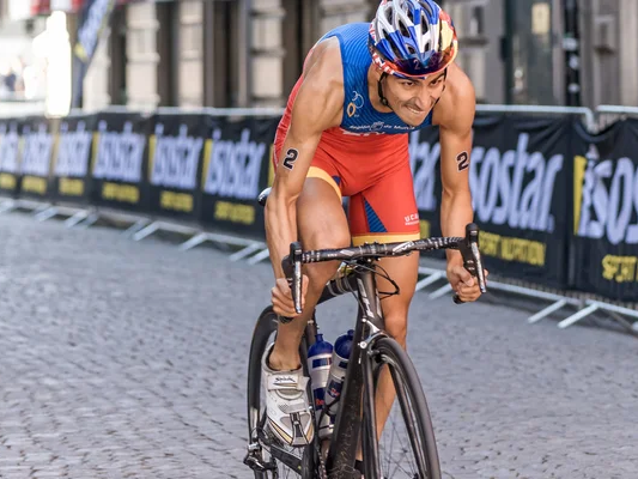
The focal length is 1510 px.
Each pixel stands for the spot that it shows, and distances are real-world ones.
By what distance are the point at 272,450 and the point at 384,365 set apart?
1.02m

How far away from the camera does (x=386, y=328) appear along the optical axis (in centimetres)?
491

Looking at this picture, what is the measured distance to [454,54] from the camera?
4489 millimetres

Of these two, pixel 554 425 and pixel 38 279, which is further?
pixel 38 279

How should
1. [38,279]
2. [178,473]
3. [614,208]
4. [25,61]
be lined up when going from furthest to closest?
[25,61]
[38,279]
[614,208]
[178,473]

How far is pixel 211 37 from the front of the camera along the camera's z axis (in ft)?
80.9

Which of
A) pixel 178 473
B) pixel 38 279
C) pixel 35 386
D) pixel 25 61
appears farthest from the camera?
pixel 25 61

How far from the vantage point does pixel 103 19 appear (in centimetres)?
2004

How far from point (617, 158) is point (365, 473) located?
591 cm

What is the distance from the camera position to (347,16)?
824 inches

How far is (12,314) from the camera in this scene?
11.0 meters

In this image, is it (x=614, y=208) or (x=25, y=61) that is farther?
(x=25, y=61)

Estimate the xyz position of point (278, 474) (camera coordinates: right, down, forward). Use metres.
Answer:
(-0.15, 0.87, 5.60)

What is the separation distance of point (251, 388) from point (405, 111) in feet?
4.99

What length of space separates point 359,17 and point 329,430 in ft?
51.0

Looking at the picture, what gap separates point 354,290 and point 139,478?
165 centimetres

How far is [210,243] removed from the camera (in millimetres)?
16589

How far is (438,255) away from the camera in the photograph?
12430mm

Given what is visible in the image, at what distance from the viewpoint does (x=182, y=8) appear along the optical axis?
25458mm

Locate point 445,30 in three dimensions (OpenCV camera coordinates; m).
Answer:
(0.38, -0.62, 4.48)

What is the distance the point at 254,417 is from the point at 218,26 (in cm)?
1939

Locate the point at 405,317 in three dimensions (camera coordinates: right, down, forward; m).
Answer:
(0.28, 0.26, 4.96)

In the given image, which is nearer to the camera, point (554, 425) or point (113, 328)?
point (554, 425)
